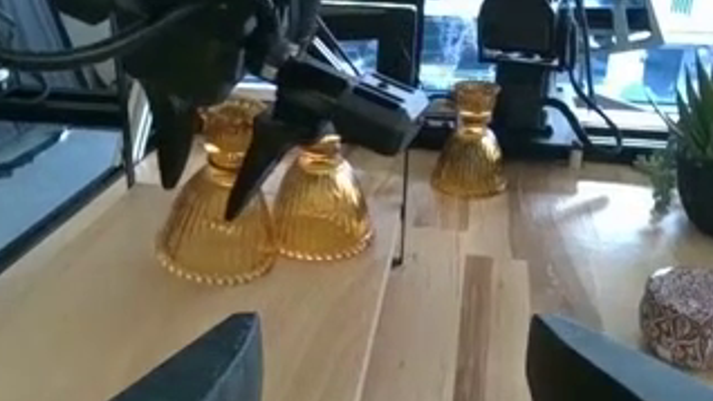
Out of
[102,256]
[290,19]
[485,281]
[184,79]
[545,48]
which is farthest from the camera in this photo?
[545,48]

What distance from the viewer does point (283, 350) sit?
348mm

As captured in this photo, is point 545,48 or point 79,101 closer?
point 545,48

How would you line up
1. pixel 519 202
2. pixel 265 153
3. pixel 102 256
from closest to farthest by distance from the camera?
pixel 265 153 < pixel 102 256 < pixel 519 202

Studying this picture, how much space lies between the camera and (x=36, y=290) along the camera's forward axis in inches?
15.48

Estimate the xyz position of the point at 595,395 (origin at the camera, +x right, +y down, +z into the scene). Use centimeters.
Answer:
(2.8, 2.3, 8.4)

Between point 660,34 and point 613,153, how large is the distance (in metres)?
2.957

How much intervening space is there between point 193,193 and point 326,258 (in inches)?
3.54

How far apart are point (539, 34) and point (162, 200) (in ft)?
1.234

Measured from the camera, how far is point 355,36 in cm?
120.9

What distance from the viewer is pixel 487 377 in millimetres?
406

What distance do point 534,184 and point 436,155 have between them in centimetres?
11.0

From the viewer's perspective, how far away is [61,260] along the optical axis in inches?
16.67

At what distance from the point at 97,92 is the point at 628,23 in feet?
9.941

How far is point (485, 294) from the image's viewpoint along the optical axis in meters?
0.489

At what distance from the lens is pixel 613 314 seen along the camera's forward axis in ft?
1.537

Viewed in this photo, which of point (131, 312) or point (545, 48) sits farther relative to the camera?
point (545, 48)

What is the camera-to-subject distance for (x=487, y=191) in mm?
643

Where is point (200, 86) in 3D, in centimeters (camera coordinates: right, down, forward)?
(-6.1, -4.5, 28.3)

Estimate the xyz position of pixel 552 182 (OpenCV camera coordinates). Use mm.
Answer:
(180, -16, 671)

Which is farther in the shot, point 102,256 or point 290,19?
point 102,256

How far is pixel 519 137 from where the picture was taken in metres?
0.724

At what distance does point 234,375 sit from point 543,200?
578mm
